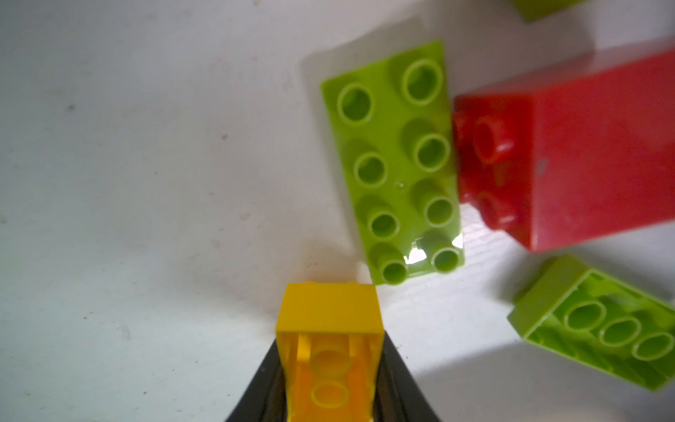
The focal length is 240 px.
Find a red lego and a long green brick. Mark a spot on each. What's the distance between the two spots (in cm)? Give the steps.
Red lego: pixel (566, 134), depth: about 4.2 cm
Long green brick: pixel (387, 106), depth: about 6.0 cm
Difference across the image: about 3.0 cm
Depth difference = 6.0 - 4.2 = 1.8 cm
Distance = sqrt(difference across the image^2 + depth difference^2) = sqrt(3.0^2 + 1.8^2) = 3.5 cm
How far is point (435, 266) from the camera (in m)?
0.074
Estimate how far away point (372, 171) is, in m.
0.066
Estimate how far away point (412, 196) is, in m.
0.069
